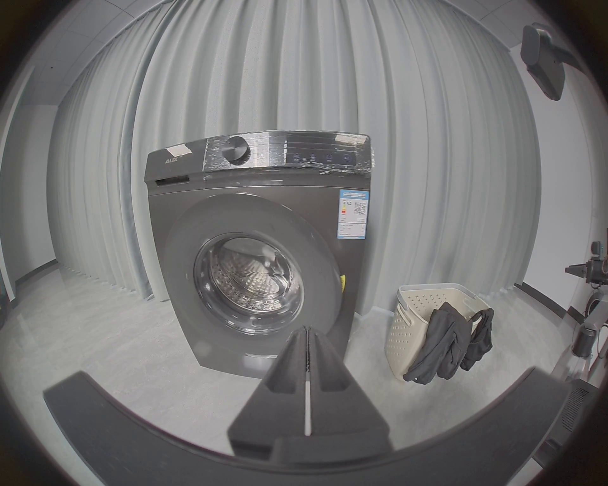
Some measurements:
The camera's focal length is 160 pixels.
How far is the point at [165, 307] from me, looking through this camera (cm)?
89.4cm
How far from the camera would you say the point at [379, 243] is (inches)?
31.5in
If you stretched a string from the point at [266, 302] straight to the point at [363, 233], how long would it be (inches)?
14.0in
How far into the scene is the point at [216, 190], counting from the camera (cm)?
34.3cm
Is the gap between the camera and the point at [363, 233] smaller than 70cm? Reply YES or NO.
YES
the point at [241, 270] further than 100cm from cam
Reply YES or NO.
NO
